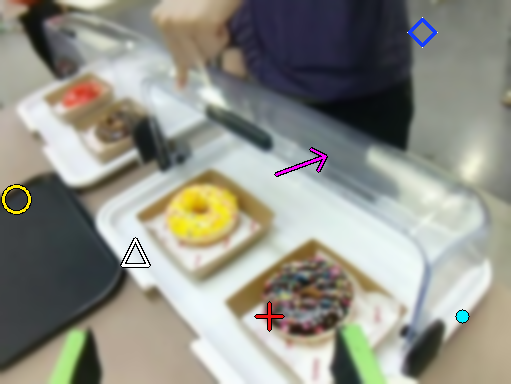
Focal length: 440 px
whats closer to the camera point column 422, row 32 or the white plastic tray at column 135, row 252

The nearer to the camera, of point column 422, row 32 and the white plastic tray at column 135, row 252, is the white plastic tray at column 135, row 252.

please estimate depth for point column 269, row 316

In this image, the depth of point column 269, row 316 is roughly 0.432 m.

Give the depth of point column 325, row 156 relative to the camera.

The distance between the lens and point column 325, row 156 is 0.357 m.

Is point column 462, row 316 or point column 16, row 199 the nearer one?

Between point column 462, row 316 and point column 16, row 199, the lens is nearest to point column 462, row 316.

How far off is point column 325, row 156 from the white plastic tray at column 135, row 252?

Between the white plastic tray at column 135, row 252 and point column 325, row 156, the distance is 0.313 m.

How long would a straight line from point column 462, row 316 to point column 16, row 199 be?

A string stretched from point column 462, row 316 to point column 16, row 199 would measure 0.706 m.

